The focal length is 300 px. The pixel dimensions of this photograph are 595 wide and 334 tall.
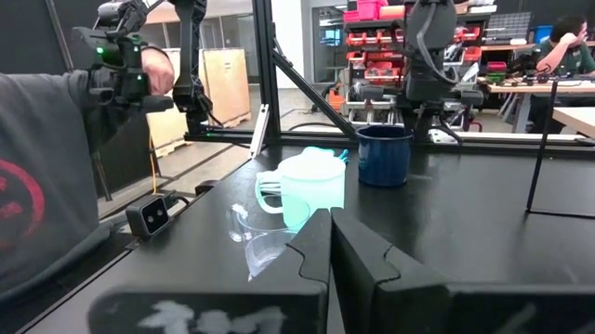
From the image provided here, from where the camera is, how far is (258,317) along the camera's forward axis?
0.113ft

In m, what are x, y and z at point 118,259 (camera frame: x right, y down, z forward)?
(-0.228, 0.114, 0.375)

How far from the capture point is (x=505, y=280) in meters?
0.313

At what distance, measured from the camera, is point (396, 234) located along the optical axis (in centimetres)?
39.9

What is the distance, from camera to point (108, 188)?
7.836 ft

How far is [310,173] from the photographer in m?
0.375

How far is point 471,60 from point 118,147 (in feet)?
8.971

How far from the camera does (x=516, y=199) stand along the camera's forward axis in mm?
466

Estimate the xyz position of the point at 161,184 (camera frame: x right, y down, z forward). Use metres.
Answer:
(-1.236, 0.140, 2.680)

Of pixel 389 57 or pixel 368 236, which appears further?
pixel 389 57

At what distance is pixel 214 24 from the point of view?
14.106 ft

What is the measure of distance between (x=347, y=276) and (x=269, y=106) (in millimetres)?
718

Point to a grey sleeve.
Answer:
[93, 113]

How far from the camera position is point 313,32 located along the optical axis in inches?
175.44

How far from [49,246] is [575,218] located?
751 mm

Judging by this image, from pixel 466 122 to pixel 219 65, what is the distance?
257.7 centimetres

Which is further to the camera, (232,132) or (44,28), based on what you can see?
(44,28)

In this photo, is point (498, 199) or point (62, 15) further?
point (62, 15)
